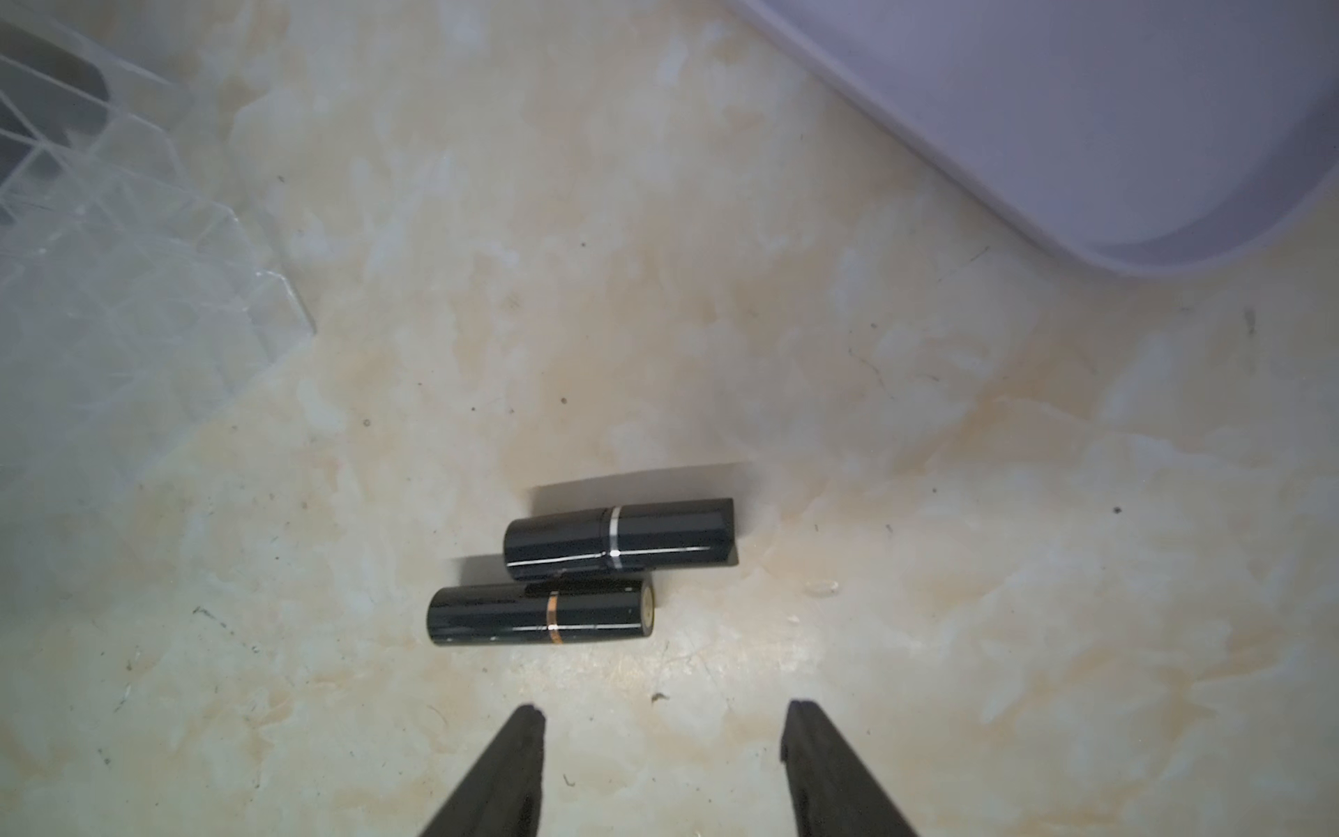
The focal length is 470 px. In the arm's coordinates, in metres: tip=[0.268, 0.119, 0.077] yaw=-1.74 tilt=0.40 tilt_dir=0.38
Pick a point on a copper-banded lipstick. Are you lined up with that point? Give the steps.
Copper-banded lipstick: at (539, 614)
Spot straight below the gripper: (706, 581)
Error right in the picture ≈ -0.052 m
Error up in the picture ≈ -0.008 m
Picture right, in the arm's axes = (cos(yaw), sin(yaw)) = (cos(-1.74), sin(-1.74)) = (-0.168, -0.986)
Picture up, in the arm's axes = (-sin(yaw), cos(yaw)) = (0.986, -0.168)
Move = error right × picture right + error up × picture up = -0.052 × (-0.168, -0.986) + (-0.008) × (0.986, -0.168) = (0.001, 0.053) m
Goal = tip + move = (0.268, 0.119) + (0.001, 0.053) = (0.269, 0.172) m
Length of the move = √(0.001² + 0.053²) = 0.053 m
Lined up (within 0.02 m)? 0.053 ≥ 0.02, so no
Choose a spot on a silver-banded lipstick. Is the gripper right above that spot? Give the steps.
Silver-banded lipstick: at (619, 539)
Spot straight below the gripper: (706, 581)
Error right in the picture ≈ -0.025 m
Error up in the picture ≈ 0.018 m
Picture right, in the arm's axes = (cos(yaw), sin(yaw)) = (cos(-1.74), sin(-1.74)) = (-0.168, -0.986)
Picture up, in the arm's axes = (-sin(yaw), cos(yaw)) = (0.986, -0.168)
Move = error right × picture right + error up × picture up = -0.025 × (-0.168, -0.986) + 0.018 × (0.986, -0.168) = (0.022, 0.022) m
Goal = tip + move = (0.268, 0.119) + (0.022, 0.022) = (0.290, 0.141) m
Length of the move = √(0.022² + 0.022²) = 0.031 m
Lined up (within 0.02 m)? 0.031 ≥ 0.02, so no
